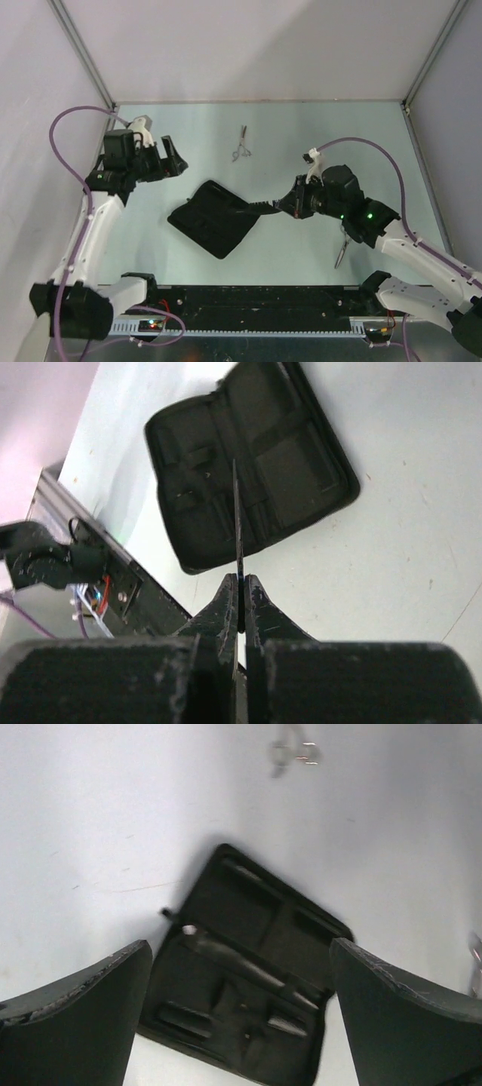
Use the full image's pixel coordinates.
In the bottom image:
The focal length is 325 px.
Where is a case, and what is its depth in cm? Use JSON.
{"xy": [252, 942], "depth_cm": 36.6}
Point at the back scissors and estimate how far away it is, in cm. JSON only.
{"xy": [280, 754], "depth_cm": 39.1}
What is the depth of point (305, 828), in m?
0.404
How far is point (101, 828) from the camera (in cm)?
31.3
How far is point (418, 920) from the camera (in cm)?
48.2
